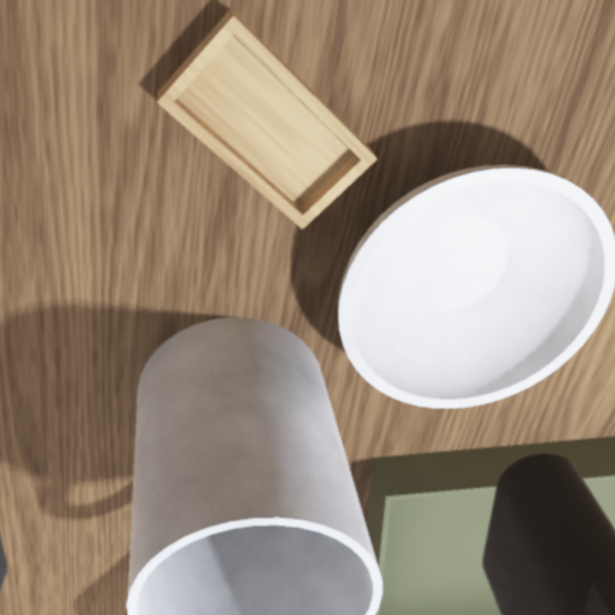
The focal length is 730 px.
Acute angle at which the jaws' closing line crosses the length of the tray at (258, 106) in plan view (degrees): 45 deg
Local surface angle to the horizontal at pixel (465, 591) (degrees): 0 deg
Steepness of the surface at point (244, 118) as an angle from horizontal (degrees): 0 deg
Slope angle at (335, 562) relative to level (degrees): 90 deg
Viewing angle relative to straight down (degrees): 34 deg
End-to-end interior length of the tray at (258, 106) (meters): 0.07 m
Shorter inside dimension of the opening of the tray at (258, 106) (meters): 0.03 m
